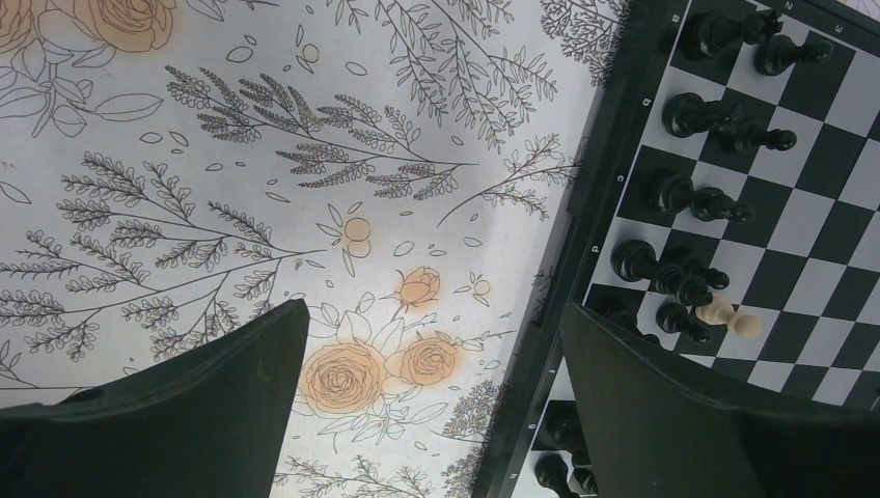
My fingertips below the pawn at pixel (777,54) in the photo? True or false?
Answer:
True.
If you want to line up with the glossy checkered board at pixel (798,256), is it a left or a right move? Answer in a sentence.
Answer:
Relative to the gripper, the glossy checkered board at pixel (798,256) is on the right.
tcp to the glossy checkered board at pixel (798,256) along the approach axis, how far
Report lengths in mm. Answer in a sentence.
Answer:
The axial distance from the jaws to the glossy checkered board at pixel (798,256) is 67 mm.
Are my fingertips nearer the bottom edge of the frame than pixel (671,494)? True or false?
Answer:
False.
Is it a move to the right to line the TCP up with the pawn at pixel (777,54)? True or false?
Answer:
true
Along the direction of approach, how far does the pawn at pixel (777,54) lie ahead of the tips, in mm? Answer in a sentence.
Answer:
In the gripper's forward direction, the gap from the tips to the pawn at pixel (777,54) measures 96 mm.
